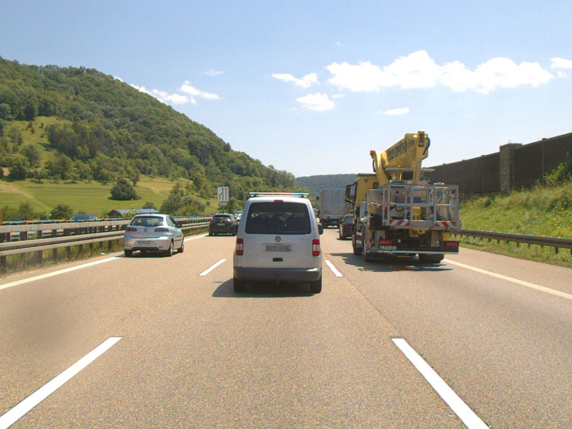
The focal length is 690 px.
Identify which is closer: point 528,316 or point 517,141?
point 528,316

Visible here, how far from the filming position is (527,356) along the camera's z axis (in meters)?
7.50

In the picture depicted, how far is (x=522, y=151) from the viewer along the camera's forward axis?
45914mm

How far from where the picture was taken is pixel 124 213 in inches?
1411

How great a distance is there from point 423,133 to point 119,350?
44.8ft

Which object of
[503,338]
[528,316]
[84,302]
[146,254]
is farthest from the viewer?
[146,254]

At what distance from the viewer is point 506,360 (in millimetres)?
7331

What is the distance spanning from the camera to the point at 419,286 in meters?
14.7

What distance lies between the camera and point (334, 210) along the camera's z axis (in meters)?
69.9

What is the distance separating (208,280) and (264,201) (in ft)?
11.4

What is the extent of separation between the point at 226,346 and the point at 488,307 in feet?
17.0

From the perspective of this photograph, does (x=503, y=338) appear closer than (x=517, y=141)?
Yes

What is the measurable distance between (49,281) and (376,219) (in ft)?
32.1

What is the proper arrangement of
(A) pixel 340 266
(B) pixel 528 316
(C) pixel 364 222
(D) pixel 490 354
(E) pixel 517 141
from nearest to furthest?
1. (D) pixel 490 354
2. (B) pixel 528 316
3. (A) pixel 340 266
4. (C) pixel 364 222
5. (E) pixel 517 141

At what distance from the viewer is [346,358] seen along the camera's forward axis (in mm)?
7325

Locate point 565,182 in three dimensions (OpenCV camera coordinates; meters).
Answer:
(14.76, -1.58, 36.42)

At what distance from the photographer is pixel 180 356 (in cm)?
749

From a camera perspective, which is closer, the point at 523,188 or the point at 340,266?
the point at 340,266

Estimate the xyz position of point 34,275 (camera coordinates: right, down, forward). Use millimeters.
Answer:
(-6052, 1397, 16805)

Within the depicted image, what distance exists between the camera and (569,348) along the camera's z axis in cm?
790

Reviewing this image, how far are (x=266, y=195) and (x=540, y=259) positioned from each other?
12.2m

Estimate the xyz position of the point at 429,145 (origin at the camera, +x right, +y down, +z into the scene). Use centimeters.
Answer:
(412, -189, 1984)

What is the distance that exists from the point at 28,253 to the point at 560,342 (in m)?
17.5
